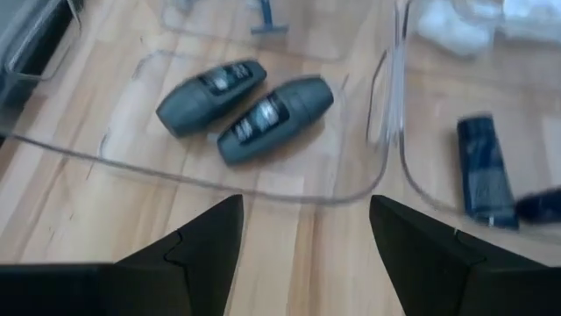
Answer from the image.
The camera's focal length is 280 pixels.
Depth check: which is nearer the camera, the spot at pixel (345, 299) or the spot at pixel (434, 154)?

The spot at pixel (345, 299)

How far from the camera would you say the spot at pixel (97, 193) is?

Approximately 25.7 cm

Depth reading at the spot at pixel (331, 59)?

Approximately 31.4 cm

Range to the spot at pixel (329, 121)?

Approximately 28.6 cm

